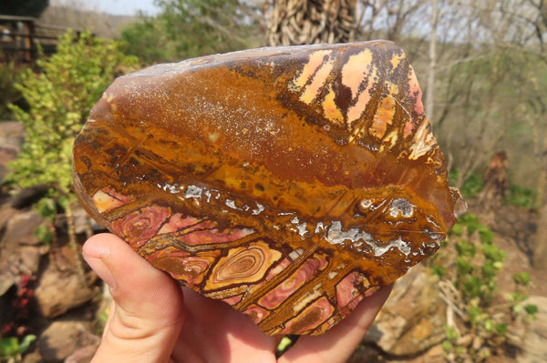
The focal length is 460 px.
<question>Guess how far the leafy shrub near 61,113 is from the lens. Give it in mm. Leave out the unit.</question>
<answer>1974</answer>
<question>Distance of point 78,100 from the lens, in mm? Leave out the unit.</question>
<answer>1986</answer>
<question>Please report the distance between the lens and point 333,247. Give it in mm. Leave out the unit.</question>
<answer>784</answer>
<question>Tell me the distance from the camera to point 268,286. Give it in mm. Leave out the unit.</question>
<answer>790</answer>
<question>What's the z-distance of point 331,199 from the camera, in mm? Leave out the unit.</question>
<answer>764</answer>
<question>How far apart, point to point, are point 333,247 and the leafy shrub near 61,113, in mm? Leave out the unit.</question>
<answer>1619</answer>
